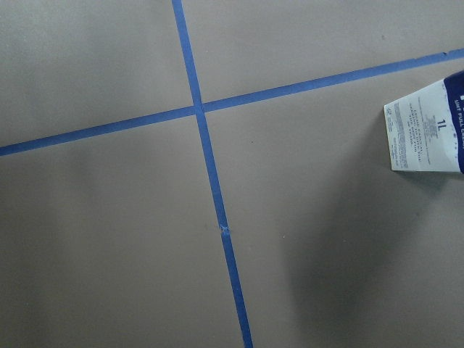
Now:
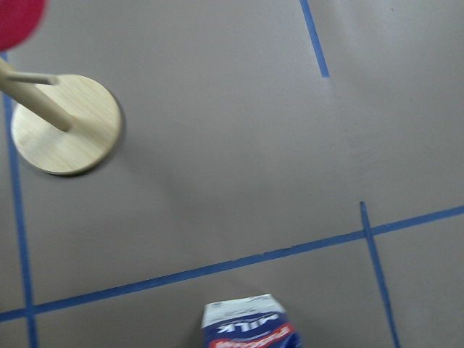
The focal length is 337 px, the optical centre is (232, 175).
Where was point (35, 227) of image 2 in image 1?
[197, 21]
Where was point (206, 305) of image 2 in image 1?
[386, 105]
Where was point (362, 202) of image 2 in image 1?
out of view
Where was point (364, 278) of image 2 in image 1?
out of view
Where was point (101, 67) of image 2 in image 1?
out of view
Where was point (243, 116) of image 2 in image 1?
out of view
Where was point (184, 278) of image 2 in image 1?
[361, 76]
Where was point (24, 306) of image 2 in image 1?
[194, 104]
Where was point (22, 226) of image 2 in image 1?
[183, 20]
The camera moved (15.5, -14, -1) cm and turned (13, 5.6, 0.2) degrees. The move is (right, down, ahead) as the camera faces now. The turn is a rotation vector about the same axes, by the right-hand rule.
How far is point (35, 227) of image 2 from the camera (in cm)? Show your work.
Same point in image 1: (197, 21)
Lens distortion: small
With the camera's turn undone = (197, 21) rotated by (-13, -5.6, -0.2) degrees = (167, 105)
Disparity in x = 167 − 35 = 132 px
Pixels from centre = 167 − 232 = -65 px
Depth = (focal length × move right − pixels from centre × move ahead) ÷ disparity = (337 × 15.5 − (-65) × (-1)) ÷ 132 = (5223.5 − 65) ÷ 132 = 5158.5 ÷ 132 = 39.1 cm
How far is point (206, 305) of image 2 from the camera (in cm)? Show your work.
Same point in image 1: (386, 105)
Lens distortion: small
With the camera's turn undone = (386, 105) rotated by (-13, -5.6, -0.2) degrees = (345, 183)
Disparity in x = 345 − 206 = 139 px
Pixels from centre = 345 − 232 = 113 px
Depth = (focal length × move right − pixels from centre × move ahead) ÷ disparity = (337 × 15.5 − 113 × (-1)) ÷ 139 = (5223.5 − (-113)) ÷ 139 = 5336.5 ÷ 139 = 38.4 cm
